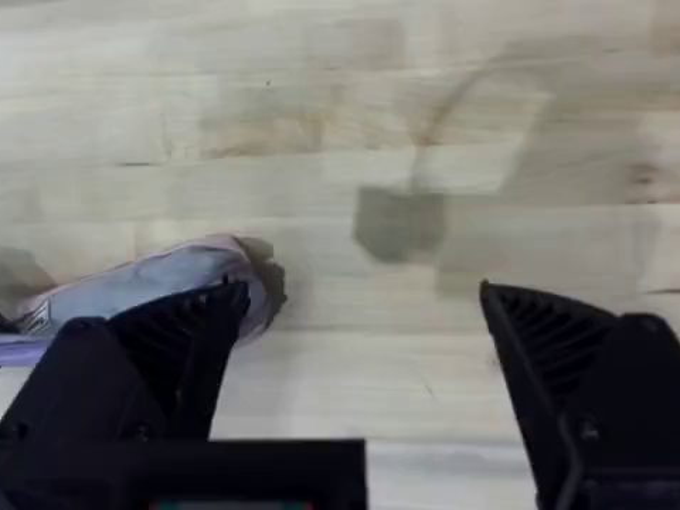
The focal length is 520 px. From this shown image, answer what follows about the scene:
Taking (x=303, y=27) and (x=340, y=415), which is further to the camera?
(x=340, y=415)

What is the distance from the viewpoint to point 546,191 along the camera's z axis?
342 mm

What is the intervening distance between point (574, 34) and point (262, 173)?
0.229 metres

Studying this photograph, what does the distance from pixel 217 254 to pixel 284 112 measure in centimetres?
11.2

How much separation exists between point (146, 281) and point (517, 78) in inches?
11.14

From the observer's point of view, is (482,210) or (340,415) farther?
(340,415)

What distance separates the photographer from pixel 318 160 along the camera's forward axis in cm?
37.4

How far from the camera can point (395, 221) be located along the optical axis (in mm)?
369

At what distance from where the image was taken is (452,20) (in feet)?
1.094

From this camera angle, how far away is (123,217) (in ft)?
1.379

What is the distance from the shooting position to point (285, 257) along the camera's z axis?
395mm

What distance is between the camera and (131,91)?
39.7 cm

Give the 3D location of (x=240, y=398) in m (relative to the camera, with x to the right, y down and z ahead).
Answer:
(-0.082, 0.118, 0.431)

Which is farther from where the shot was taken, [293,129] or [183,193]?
[183,193]

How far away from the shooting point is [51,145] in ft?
1.385

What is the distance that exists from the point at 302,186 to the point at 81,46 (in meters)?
0.202

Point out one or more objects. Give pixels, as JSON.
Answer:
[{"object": "bag", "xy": [155, 291]}]

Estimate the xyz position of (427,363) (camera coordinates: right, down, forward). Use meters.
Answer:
(0.065, 0.081, 0.386)
